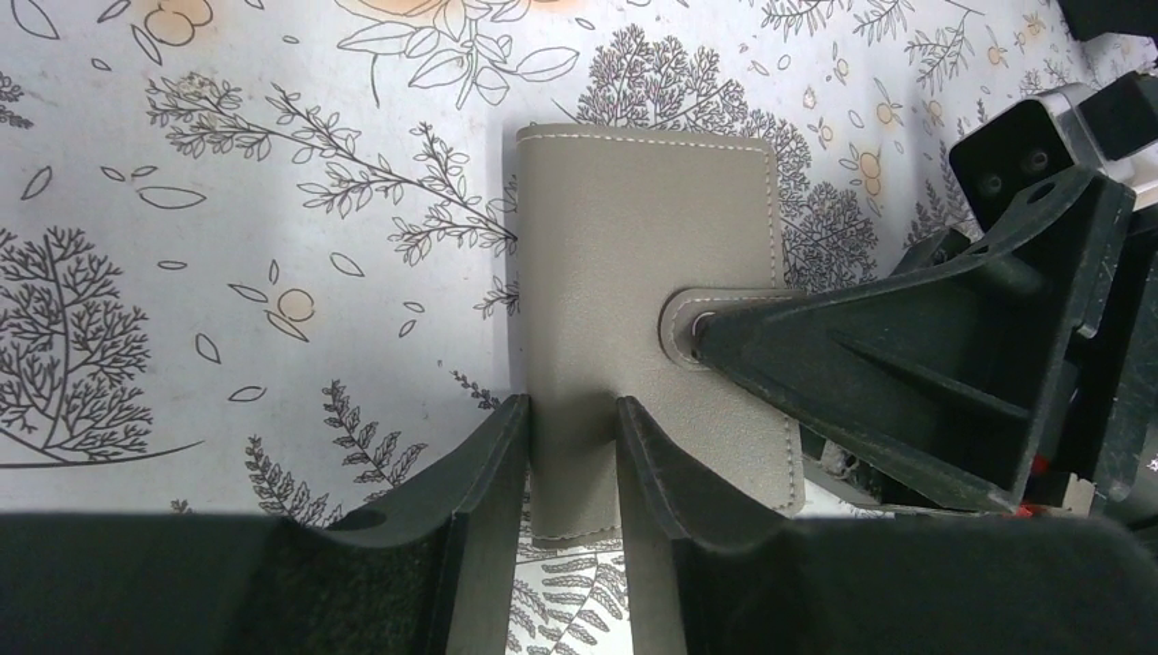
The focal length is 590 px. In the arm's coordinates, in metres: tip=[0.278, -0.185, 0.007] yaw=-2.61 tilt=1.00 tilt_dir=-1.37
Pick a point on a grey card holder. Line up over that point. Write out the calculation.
Grey card holder: at (649, 205)
Going straight down, the gripper lands at: (573, 407)
Offset right in the image ≈ 0.019 m
Offset up in the image ≈ 0.052 m
Image right, in the arm's axes = (cos(yaw), sin(yaw)) = (cos(-2.61), sin(-2.61)) = (-0.862, -0.507)
Image up, in the arm's axes = (-sin(yaw), cos(yaw)) = (0.507, -0.862)
Move = offset right · image right + offset up · image up = 0.019 · (-0.862, -0.507) + 0.052 · (0.507, -0.862) = (0.010, -0.054) m
Target = tip + move = (0.278, -0.185) + (0.010, -0.054) = (0.288, -0.239) m
Distance to move = √(0.010² + (-0.054)²) = 0.055 m
Lined up already (within 0.02 m)? 0.055 ≥ 0.02, so no
